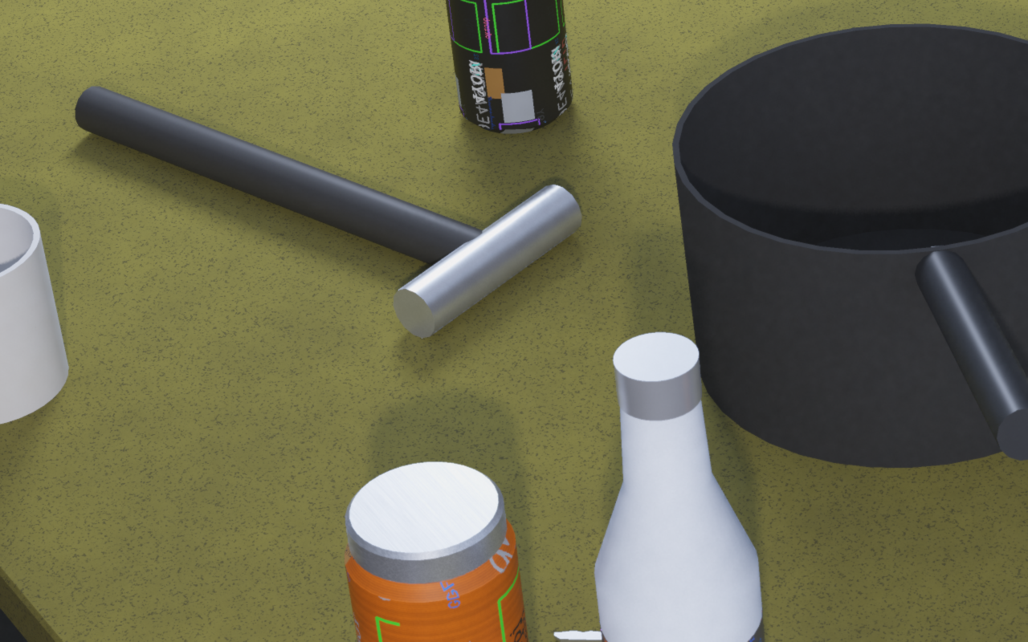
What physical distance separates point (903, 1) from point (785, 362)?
42.2cm

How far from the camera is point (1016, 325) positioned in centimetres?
148.2

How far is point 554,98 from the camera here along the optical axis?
1.784 m

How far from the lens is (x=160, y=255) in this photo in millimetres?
1728

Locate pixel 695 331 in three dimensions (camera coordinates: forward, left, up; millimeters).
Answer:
(1574, -84, -5)

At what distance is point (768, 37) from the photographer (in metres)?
1.850

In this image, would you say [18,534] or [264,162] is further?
[264,162]

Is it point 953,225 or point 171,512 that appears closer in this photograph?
point 171,512

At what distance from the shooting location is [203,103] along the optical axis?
1854mm

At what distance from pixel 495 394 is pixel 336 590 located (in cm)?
15.5

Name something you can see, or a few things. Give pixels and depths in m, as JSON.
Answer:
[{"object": "bottle", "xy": [671, 514], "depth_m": 1.216}, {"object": "pot", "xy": [864, 181], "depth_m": 1.656}]

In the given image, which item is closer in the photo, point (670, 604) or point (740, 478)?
point (670, 604)

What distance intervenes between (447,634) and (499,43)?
541mm

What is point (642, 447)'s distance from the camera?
3.952ft

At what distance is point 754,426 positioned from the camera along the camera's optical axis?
5.066ft

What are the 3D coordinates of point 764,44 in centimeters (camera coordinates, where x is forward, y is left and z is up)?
(184.4, -13.5, 14.9)

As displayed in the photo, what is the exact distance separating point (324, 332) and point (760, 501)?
0.260 meters

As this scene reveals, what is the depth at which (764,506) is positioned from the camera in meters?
1.502
